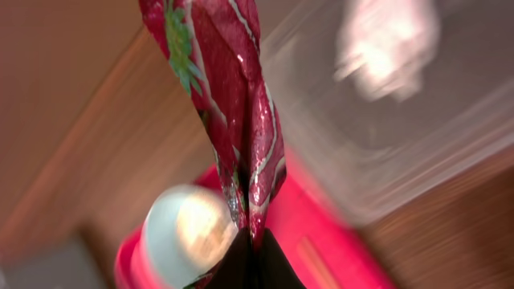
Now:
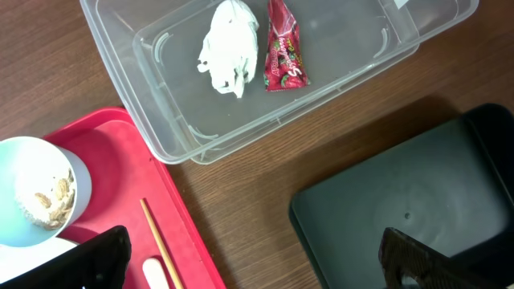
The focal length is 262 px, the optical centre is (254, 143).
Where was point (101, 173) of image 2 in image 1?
hidden
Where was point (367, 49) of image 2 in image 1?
out of view
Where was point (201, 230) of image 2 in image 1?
[383, 273]
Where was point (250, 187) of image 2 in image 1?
[444, 213]
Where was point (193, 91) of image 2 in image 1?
[338, 100]
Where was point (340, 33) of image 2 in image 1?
out of view
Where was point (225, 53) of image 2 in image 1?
[380, 41]
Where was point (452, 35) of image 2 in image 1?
out of view
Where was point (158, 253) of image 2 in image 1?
out of view
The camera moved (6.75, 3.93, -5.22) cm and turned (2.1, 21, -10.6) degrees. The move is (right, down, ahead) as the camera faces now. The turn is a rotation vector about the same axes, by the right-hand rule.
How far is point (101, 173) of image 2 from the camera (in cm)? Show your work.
Match in image 1: hidden, so can't triangulate
Depth by eye ~ 32.1 cm
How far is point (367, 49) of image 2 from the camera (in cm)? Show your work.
Match in image 1: out of view, so can't triangulate
Depth by eye ~ 32.6 cm
